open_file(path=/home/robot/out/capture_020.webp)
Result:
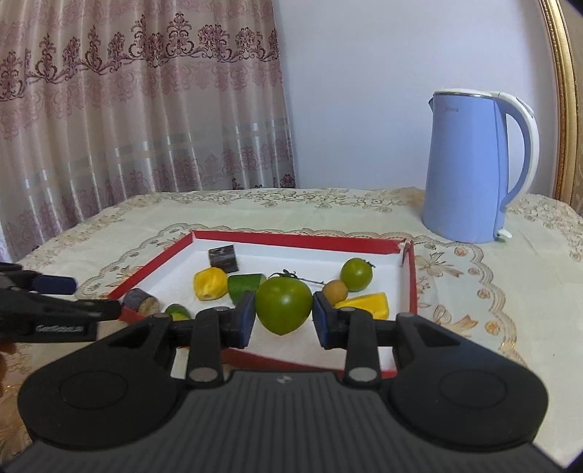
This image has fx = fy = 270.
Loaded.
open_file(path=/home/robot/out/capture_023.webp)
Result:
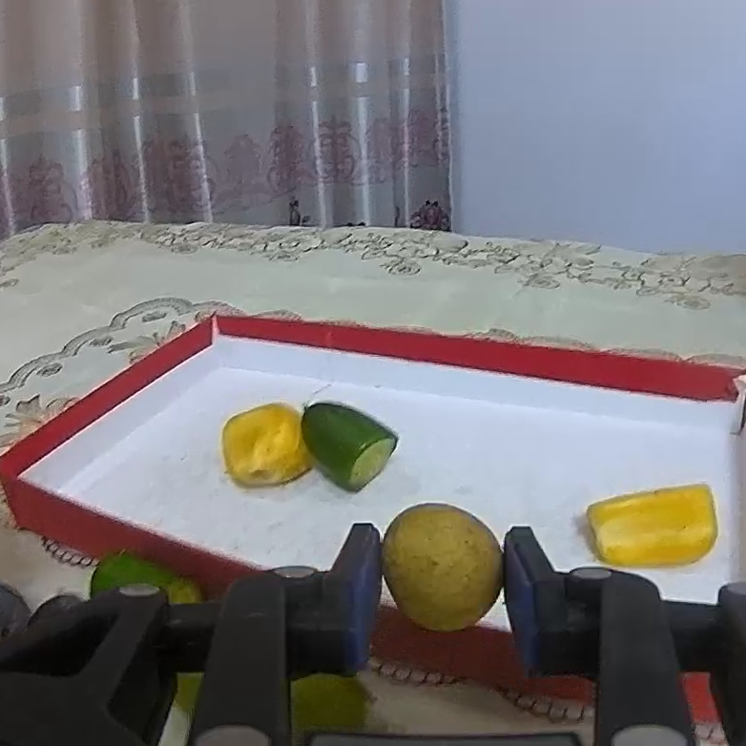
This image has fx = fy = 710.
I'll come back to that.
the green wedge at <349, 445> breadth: 4.3 cm
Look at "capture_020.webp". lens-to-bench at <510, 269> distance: 26.6 cm
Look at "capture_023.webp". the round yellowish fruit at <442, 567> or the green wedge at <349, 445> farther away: the green wedge
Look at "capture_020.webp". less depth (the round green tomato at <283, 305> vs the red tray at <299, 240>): the round green tomato
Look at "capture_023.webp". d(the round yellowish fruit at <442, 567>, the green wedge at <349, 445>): 17.1 cm
